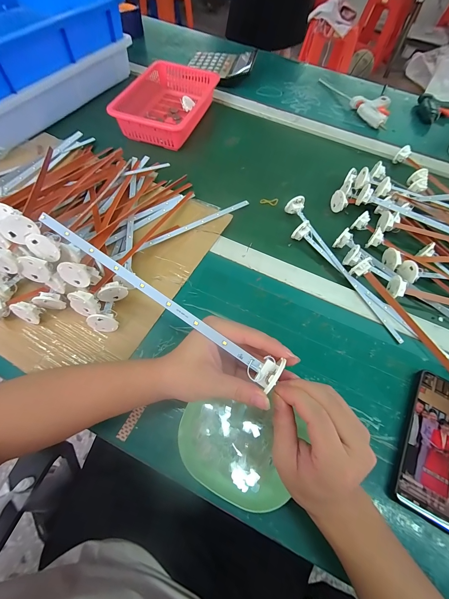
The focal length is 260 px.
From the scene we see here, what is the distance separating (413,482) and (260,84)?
2.951 feet

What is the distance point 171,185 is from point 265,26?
1.62 m

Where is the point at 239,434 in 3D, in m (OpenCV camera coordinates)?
(0.019, 0.163, 0.313)

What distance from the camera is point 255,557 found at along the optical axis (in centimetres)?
40.9

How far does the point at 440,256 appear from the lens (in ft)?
1.45

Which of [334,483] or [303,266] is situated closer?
[334,483]

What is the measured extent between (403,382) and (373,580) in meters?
0.22

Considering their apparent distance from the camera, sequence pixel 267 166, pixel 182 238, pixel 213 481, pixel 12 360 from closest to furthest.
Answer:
pixel 213 481 → pixel 12 360 → pixel 182 238 → pixel 267 166

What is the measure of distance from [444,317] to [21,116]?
33.61 inches

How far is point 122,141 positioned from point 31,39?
0.21m

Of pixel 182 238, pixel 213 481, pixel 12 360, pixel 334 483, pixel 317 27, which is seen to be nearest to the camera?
pixel 334 483

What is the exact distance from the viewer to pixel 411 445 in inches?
12.16

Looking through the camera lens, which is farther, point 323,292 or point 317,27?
point 317,27

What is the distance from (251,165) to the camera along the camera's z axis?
1.868 ft

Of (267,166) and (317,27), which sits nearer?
(267,166)

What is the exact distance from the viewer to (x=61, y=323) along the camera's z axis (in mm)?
369

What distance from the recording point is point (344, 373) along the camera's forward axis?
35.5cm

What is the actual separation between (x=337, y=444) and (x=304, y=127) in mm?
698

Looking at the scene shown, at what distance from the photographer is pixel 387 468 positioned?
303 mm

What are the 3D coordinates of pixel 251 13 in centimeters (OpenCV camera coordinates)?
(15.1, -157.0, 142.4)

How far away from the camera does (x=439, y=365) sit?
1.178 ft

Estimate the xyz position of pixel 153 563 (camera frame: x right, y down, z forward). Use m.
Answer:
(-0.097, 0.356, 0.350)

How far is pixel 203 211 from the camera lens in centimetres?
48.0
